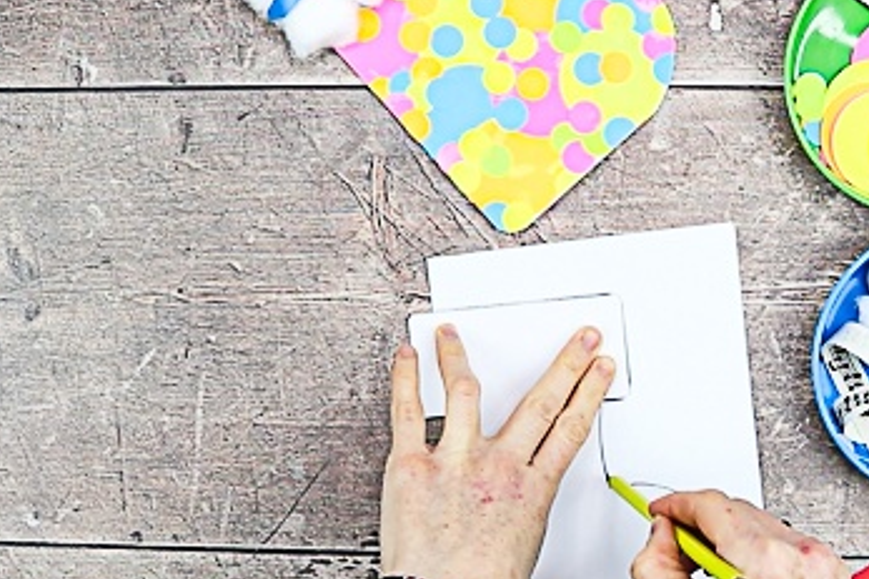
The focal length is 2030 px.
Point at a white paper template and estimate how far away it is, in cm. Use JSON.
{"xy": [634, 432], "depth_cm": 133.8}
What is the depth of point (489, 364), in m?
1.334
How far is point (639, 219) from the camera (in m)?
1.353
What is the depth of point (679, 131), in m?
1.356
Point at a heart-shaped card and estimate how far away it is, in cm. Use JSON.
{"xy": [517, 73], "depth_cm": 135.5}
